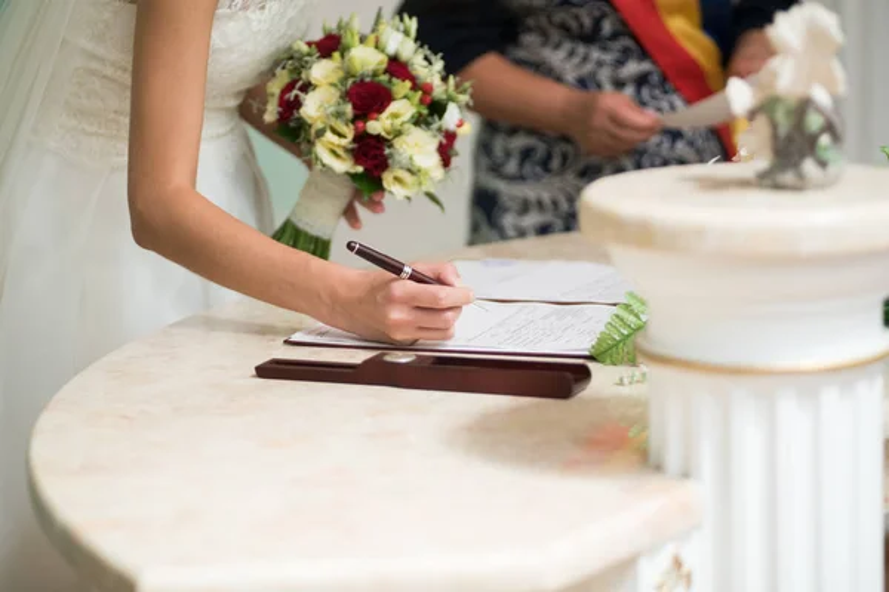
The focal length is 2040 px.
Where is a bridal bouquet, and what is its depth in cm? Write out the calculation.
Position in the image: (365, 120)
Edge pixels: (300, 247), (415, 19)
Apparent span = sqrt((415 - 300)^2 + (247 - 19)^2) = 255 px
True span: about 27.4 cm
Distance from the camera = focal length * true span / apparent span = 2040 * 27.4 / 255 = 219.2 cm
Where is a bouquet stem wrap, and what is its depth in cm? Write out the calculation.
Position in the image: (316, 213)
Edge pixels: (297, 247), (338, 173)
Apparent span = sqrt((338 - 297)^2 + (247 - 173)^2) = 85 px
True span: about 9.4 cm
Distance from the camera = focal length * true span / apparent span = 2040 * 9.4 / 85 = 225.6 cm
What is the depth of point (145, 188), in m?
1.988
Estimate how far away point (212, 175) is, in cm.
245.1
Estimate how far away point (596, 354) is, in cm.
179.5
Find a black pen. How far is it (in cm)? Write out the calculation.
Position in the image: (393, 265)
Edge pixels: (345, 243), (486, 310)
Apparent span = sqrt((486 - 345)^2 + (310 - 243)^2) = 156 px
True span: about 14.4 cm
Distance from the camera = focal length * true span / apparent span = 2040 * 14.4 / 156 = 188.3 cm
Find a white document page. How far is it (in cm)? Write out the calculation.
Position in the image: (495, 332)
Edge pixels: (288, 341), (605, 323)
Apparent span = sqrt((605 - 288)^2 + (341 - 323)^2) = 318 px
True span: about 29.7 cm
Distance from the camera = focal length * true span / apparent span = 2040 * 29.7 / 318 = 190.5 cm
